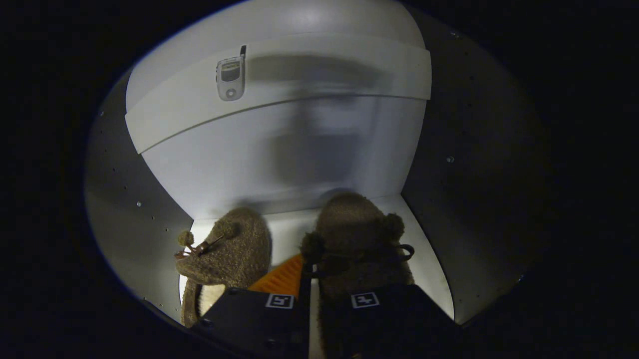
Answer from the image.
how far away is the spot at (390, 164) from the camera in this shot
~17.8 centimeters

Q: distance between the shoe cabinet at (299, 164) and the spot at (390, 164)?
~10.3 centimeters

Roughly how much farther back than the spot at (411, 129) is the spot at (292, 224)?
~6.6 centimeters

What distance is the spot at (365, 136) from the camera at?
~14.7 centimeters

